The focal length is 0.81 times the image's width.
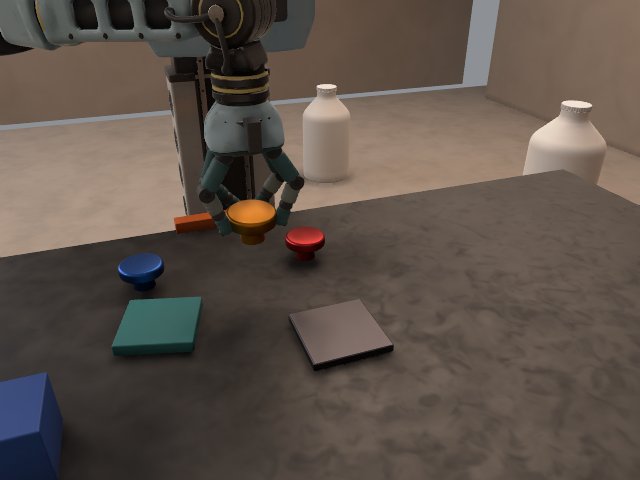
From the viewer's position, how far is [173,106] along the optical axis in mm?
1102

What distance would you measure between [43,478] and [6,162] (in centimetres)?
330.5

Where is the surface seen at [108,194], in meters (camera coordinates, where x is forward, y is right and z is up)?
(2.763, -1.121, 0.241)

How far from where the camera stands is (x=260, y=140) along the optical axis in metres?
0.53

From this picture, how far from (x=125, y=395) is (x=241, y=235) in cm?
21.4

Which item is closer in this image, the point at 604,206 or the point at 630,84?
the point at 604,206

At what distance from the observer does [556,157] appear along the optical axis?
1.96 metres

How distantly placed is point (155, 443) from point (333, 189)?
7.904ft

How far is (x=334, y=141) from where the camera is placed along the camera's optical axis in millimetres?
2779

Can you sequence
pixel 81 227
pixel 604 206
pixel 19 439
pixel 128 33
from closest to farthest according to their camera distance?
pixel 19 439 → pixel 128 33 → pixel 604 206 → pixel 81 227

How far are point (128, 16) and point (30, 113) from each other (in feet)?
13.01

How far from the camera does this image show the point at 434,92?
15.516ft

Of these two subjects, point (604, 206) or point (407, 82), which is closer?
point (604, 206)

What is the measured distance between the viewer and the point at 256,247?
76.5 centimetres

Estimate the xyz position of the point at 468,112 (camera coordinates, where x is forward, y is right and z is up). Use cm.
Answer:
(414.7, 118.1, 101.4)

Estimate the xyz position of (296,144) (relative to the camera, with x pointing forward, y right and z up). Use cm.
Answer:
(347.0, -15.6, 63.5)

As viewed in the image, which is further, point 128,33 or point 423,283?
point 423,283

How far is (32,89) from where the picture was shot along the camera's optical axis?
381.9 cm

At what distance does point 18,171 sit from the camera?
305.2cm

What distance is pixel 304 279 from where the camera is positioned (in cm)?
69.0

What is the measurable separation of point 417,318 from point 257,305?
19.4 centimetres

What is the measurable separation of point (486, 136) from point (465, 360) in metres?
3.33

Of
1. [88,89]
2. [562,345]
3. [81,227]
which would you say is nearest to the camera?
[562,345]
